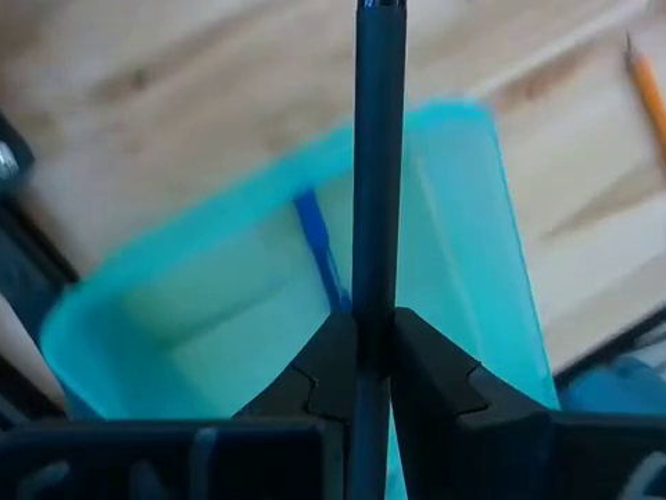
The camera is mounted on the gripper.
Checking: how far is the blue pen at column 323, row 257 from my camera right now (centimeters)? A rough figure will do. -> 25 cm
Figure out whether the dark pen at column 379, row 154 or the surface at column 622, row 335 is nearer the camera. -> The dark pen at column 379, row 154
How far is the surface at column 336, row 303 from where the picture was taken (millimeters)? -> 264 mm
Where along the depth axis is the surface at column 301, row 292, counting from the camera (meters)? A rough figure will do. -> 0.25 m
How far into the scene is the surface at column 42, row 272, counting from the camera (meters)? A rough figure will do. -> 0.20 m
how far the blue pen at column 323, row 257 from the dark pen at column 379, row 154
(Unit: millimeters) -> 165 mm
